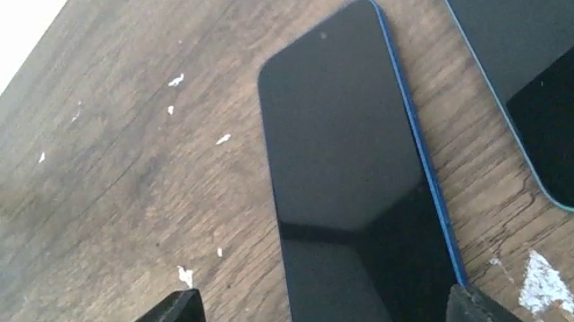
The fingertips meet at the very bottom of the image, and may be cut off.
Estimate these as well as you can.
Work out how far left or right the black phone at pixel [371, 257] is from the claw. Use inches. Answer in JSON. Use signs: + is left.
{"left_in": -0.7}

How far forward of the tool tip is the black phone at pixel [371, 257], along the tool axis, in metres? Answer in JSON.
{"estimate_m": 0.060}

